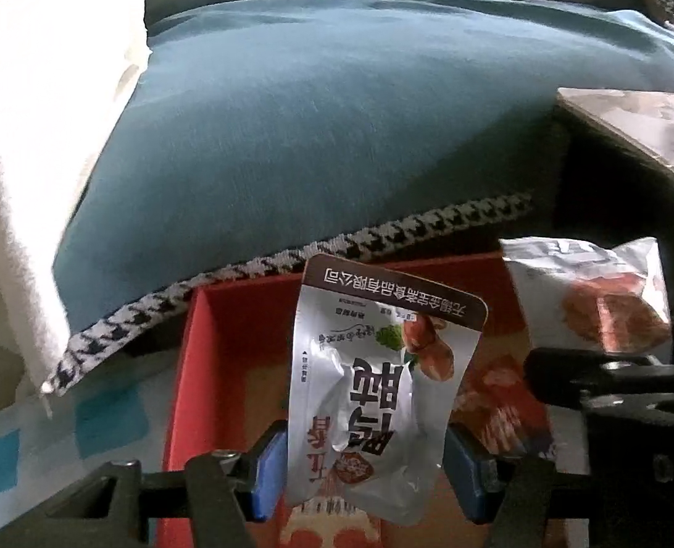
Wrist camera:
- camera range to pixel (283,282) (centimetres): 27.7
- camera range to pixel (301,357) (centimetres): 14.3
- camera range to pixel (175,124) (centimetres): 26.7
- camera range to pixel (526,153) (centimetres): 32.3
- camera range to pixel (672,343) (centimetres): 12.4
